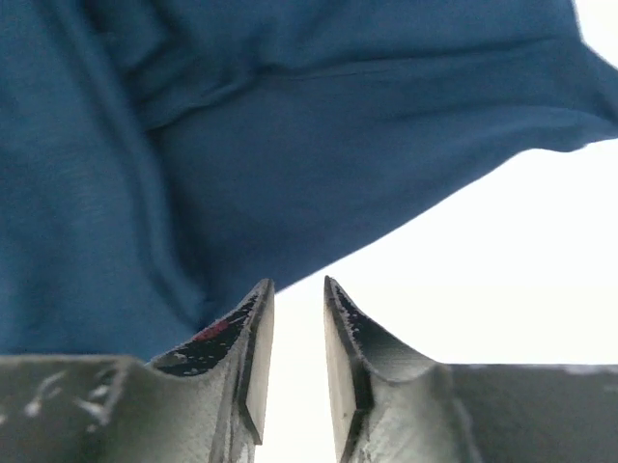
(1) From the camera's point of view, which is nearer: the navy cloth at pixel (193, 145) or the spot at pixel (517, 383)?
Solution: the spot at pixel (517, 383)
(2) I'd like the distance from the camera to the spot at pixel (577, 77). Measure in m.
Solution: 0.231 meters
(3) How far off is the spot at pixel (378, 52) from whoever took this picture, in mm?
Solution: 191 millimeters
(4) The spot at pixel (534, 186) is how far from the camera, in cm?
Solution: 23.9 centimeters
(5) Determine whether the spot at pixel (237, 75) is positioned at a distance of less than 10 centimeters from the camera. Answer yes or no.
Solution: no
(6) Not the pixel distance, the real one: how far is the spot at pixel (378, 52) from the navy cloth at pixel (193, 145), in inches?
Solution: 4.1 inches
